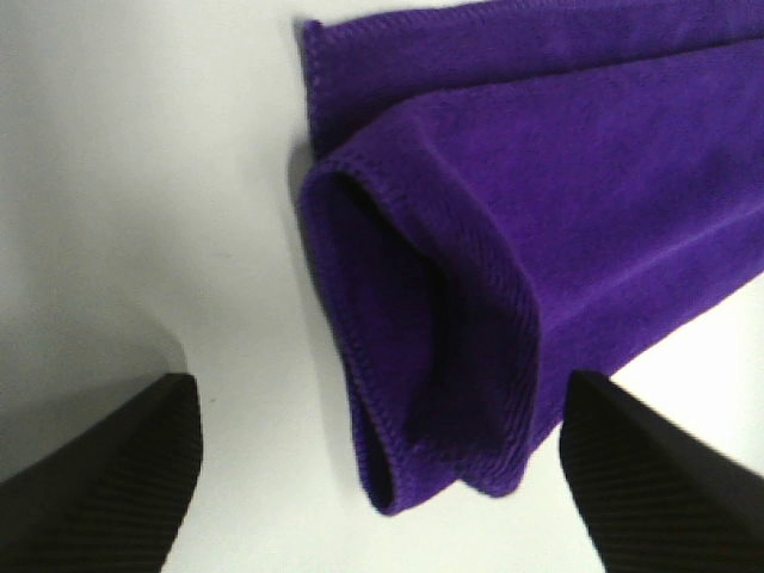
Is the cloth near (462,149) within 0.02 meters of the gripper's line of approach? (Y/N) N
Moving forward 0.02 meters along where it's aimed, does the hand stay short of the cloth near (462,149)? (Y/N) Y
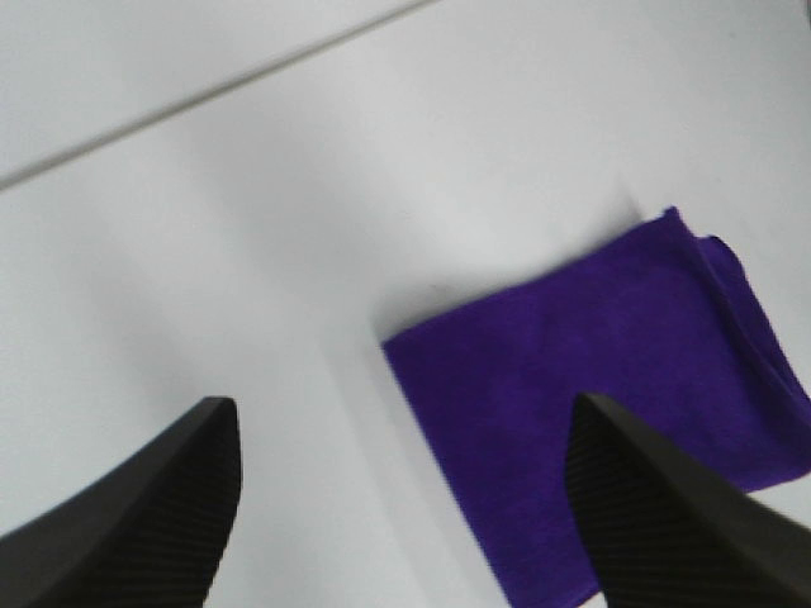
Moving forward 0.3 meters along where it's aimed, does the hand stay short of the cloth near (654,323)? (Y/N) N
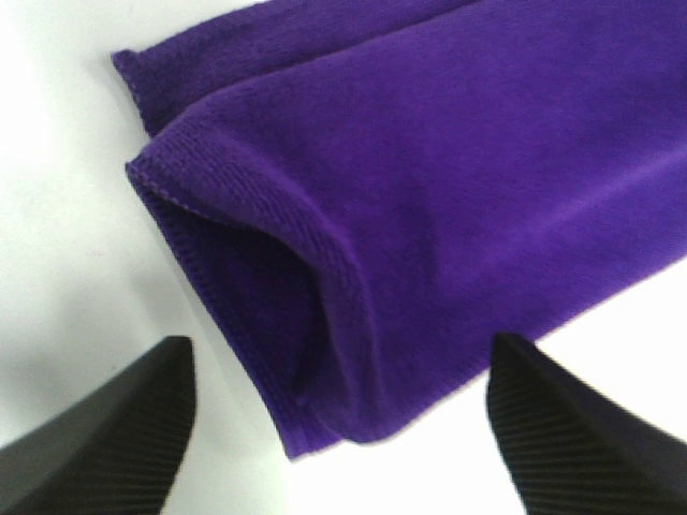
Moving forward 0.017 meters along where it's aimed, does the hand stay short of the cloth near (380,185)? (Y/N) Y
